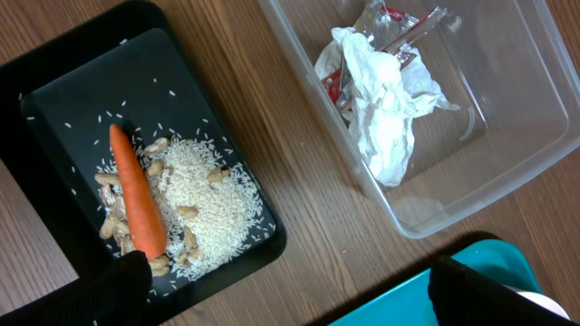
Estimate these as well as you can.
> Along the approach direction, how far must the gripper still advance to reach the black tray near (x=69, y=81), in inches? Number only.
8.9
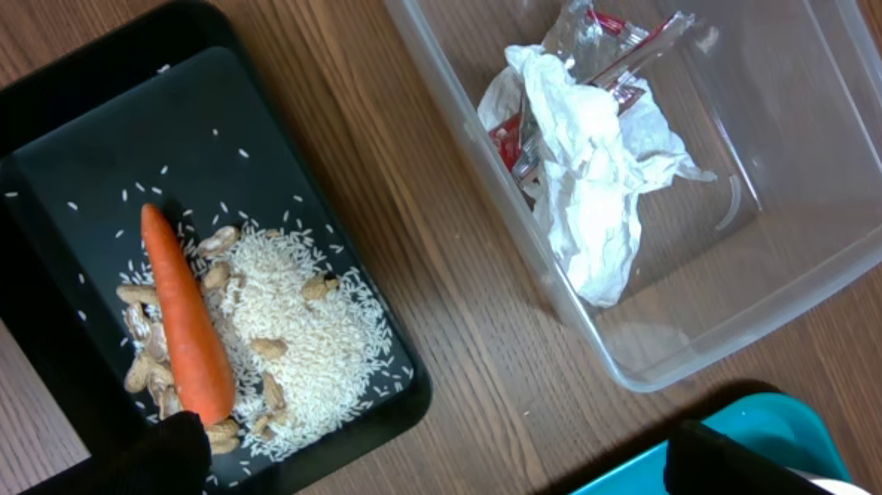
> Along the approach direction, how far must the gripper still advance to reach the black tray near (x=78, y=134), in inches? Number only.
8.9
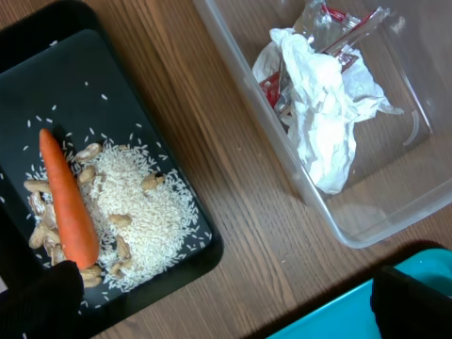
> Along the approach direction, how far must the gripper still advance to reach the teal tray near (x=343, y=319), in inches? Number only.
6.1
